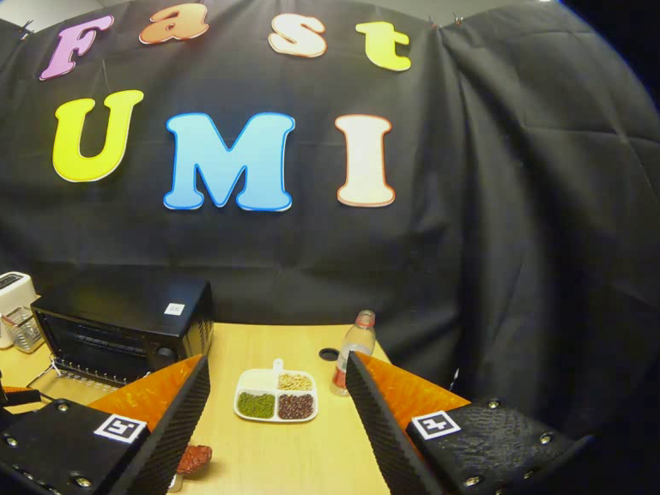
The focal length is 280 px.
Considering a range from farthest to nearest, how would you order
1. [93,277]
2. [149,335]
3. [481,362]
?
[481,362] → [93,277] → [149,335]

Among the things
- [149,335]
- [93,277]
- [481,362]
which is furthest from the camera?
[481,362]

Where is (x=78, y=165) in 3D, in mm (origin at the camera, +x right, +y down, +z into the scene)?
(-663, -260, 478)

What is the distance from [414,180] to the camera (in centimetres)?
72.4

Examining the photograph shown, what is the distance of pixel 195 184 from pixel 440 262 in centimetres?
72.3

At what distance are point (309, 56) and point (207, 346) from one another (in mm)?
877

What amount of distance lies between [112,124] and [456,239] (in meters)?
1.042

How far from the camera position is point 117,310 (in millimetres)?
361

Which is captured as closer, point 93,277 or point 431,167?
point 93,277

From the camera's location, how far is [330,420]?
15.68 inches

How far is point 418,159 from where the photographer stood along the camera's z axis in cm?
71.4

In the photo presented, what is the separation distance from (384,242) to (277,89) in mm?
536

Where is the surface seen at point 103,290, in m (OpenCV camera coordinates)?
(-0.458, 0.107, 0.419)

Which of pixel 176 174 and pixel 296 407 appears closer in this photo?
pixel 296 407

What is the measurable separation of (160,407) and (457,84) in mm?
1049

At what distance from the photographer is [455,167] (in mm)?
743

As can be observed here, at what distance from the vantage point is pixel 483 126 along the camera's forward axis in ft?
2.181

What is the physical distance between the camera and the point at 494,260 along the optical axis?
0.683 m

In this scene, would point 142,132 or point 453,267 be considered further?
point 453,267

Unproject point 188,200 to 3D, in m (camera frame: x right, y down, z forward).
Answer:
(-0.338, -0.131, 0.594)

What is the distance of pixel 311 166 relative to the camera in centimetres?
65.3

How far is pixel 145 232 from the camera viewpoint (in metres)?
0.585

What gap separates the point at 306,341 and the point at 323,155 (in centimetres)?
52.3
